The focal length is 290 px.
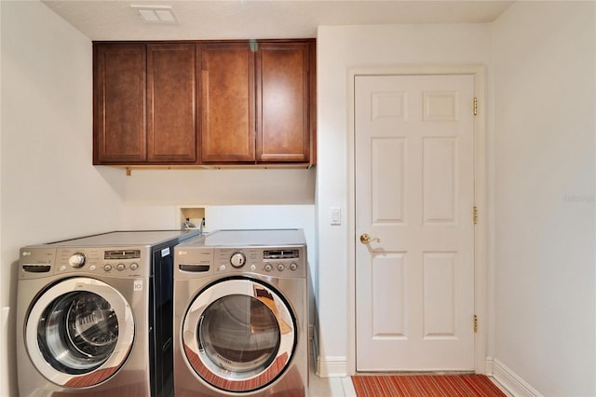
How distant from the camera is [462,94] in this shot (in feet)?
6.37

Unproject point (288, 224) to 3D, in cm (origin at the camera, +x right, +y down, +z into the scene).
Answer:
(-8, 21, 240)

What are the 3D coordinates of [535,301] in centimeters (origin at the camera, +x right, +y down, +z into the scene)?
(131, 57, 160)

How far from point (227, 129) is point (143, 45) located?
2.80 ft

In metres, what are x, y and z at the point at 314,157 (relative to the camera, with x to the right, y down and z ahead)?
(0.12, -0.29, 2.04)

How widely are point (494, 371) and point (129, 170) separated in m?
3.06

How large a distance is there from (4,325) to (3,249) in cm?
41

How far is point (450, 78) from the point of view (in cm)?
194

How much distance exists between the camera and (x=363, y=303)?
1.97 m

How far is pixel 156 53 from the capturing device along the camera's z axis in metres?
2.08

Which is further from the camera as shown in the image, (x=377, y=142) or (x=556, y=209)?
(x=377, y=142)

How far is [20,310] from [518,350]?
280 centimetres

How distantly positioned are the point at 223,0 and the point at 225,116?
70cm

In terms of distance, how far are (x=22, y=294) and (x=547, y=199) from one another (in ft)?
9.17

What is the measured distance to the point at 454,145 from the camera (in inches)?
76.9

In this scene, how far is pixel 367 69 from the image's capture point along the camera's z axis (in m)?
1.94

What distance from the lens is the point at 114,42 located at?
209 cm

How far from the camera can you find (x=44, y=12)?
1736 mm

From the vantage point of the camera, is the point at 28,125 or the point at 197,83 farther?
the point at 197,83

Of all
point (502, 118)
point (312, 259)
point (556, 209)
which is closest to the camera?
point (556, 209)

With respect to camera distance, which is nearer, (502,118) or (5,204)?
(5,204)

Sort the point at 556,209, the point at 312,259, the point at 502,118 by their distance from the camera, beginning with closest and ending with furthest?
the point at 556,209
the point at 502,118
the point at 312,259

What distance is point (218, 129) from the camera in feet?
6.84
